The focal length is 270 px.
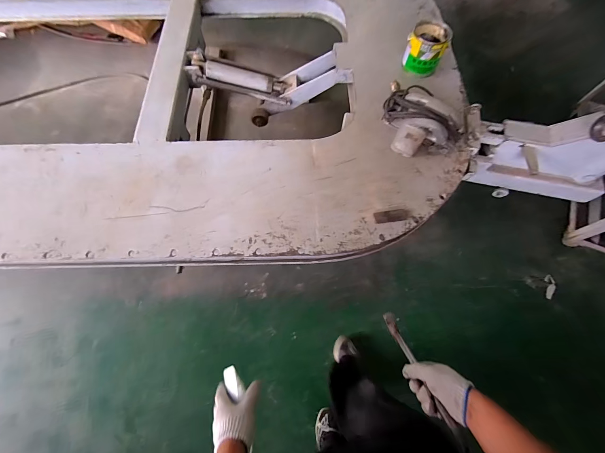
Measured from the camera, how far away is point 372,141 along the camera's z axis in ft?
3.64

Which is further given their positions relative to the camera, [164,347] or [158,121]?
[164,347]

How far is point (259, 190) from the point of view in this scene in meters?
1.04

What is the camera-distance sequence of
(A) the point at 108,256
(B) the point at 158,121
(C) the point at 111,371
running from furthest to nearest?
(C) the point at 111,371
(B) the point at 158,121
(A) the point at 108,256

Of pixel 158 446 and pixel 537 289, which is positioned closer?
pixel 158 446

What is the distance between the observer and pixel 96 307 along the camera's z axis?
55.07 inches

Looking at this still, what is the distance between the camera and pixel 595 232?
4.285 feet

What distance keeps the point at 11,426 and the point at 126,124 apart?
5.942 ft

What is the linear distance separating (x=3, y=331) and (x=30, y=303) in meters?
0.18

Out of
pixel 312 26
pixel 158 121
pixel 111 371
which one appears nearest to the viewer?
pixel 158 121

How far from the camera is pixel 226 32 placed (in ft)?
6.71

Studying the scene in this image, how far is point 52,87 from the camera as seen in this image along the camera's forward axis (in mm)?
1993

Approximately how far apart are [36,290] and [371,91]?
6.411 feet

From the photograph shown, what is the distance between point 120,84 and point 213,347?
1959 mm

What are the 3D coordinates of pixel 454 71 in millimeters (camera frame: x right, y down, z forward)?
(697, -712, 1253)

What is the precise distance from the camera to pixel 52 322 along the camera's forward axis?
140.9cm

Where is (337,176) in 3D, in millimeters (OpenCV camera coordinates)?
(137, -194, 1064)

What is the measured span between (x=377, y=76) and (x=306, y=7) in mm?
771

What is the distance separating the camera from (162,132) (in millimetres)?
1156

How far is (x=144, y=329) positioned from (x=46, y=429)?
0.57 m

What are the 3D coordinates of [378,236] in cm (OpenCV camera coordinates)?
(27.0, 3.7, 97.0)

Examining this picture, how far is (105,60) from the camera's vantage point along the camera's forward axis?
2056 mm
